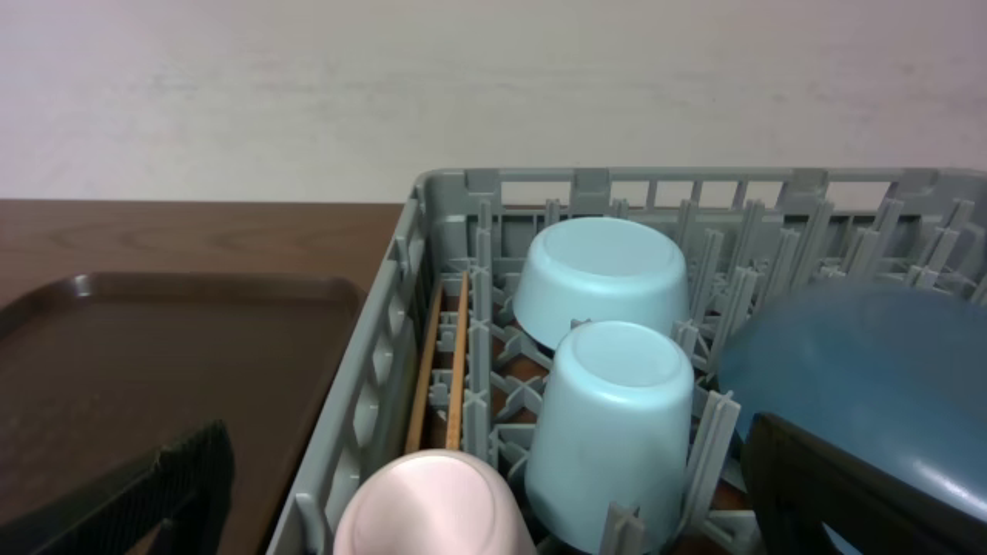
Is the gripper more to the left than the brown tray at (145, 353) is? No
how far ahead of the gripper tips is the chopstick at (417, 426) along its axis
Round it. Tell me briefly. Around 16 cm forward.
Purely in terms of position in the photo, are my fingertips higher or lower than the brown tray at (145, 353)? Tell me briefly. The fingertips are lower in the photo.
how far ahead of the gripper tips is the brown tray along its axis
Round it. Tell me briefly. 24 cm forward.
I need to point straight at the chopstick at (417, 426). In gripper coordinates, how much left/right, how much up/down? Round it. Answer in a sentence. It's 4 cm left and 13 cm down in the gripper's frame.
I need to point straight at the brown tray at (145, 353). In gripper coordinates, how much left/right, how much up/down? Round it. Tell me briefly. Move 26 cm left and 14 cm down.
